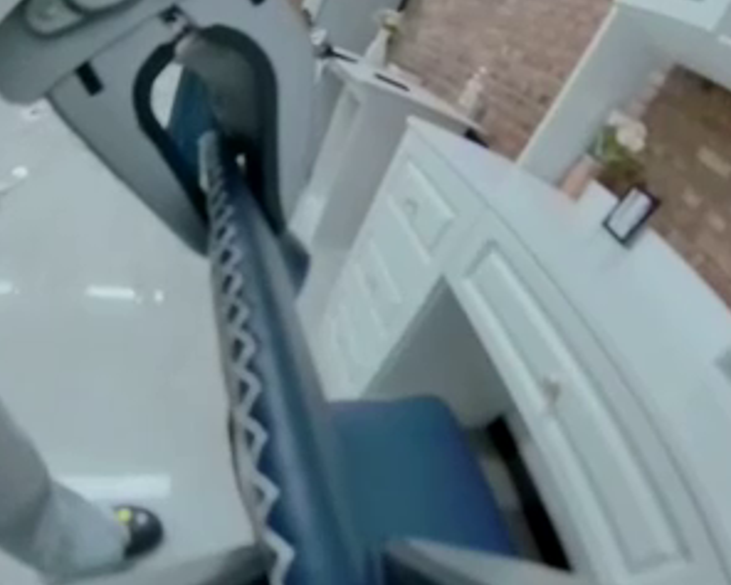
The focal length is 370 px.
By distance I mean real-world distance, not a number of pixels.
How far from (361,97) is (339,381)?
106.6 centimetres

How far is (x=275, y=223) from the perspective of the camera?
170 mm

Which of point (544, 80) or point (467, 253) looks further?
point (544, 80)

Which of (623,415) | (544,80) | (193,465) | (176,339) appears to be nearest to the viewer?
(623,415)

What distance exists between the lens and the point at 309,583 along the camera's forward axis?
0.06 m

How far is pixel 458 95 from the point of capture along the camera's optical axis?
72.52 inches

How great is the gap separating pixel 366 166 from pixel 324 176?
1.084 ft

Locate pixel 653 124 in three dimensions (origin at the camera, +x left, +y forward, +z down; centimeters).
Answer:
(-85.0, 94.3, -53.1)

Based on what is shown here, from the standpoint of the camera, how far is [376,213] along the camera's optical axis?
0.98 meters

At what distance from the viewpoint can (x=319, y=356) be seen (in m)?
1.20

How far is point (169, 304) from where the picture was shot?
3.611 feet

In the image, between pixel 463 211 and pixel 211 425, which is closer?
pixel 463 211

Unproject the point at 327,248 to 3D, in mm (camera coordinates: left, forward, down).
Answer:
(176, 1734, -210)

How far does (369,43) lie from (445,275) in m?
2.61

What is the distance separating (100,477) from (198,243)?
83.4 cm

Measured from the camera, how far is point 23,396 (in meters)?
0.69

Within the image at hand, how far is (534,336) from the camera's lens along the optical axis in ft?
1.59

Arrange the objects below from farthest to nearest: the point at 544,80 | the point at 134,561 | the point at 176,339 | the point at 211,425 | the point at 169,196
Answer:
the point at 544,80 → the point at 176,339 → the point at 211,425 → the point at 134,561 → the point at 169,196

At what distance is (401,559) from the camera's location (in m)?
0.08

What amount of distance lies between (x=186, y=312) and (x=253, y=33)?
44.09 inches

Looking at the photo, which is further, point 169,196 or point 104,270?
point 104,270

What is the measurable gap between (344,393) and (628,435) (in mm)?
759

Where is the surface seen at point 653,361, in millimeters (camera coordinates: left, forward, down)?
(-368, 404, 74)
